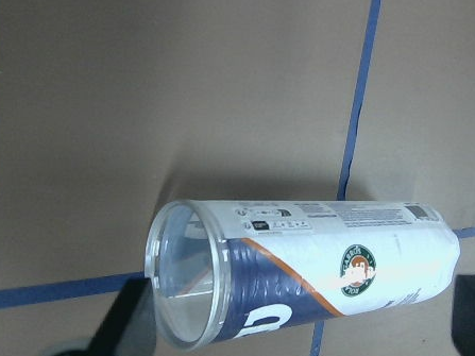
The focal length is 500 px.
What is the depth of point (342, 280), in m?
0.279
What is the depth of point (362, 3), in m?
0.346
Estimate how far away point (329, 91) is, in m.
0.346
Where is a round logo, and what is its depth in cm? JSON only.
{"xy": [358, 264], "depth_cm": 28.7}
